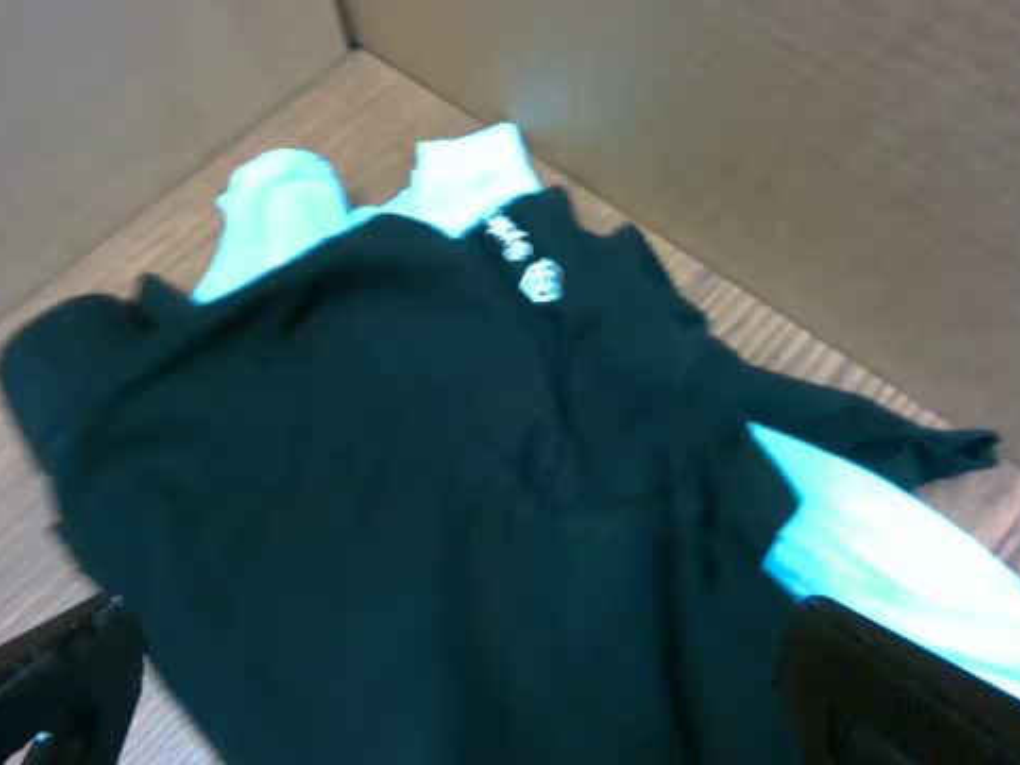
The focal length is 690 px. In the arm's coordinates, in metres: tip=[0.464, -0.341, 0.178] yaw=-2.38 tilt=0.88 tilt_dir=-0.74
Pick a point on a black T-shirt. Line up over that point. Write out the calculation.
Black T-shirt: at (426, 498)
Where the gripper would land: (501, 681)
Offset right in the picture ≈ -0.027 m
Offset up in the picture ≈ 0.064 m
Picture right, in the arm's axes = (cos(yaw), sin(yaw)) = (cos(-2.38), sin(-2.38)) = (-0.724, -0.690)
Picture up, in the arm's axes = (-sin(yaw), cos(yaw)) = (0.690, -0.724)
Move = offset right * picture right + offset up * picture up = -0.027 * (-0.724, -0.690) + 0.064 * (0.690, -0.724) = (0.064, -0.028) m
Target = tip + move = (0.464, -0.341) + (0.064, -0.028) = (0.528, -0.369) m
Distance to move = sqrt(0.064^2 + (-0.028)^2) = 0.070 m
Lined up before the move (within 0.02 m)? 0.070 >= 0.02, so no
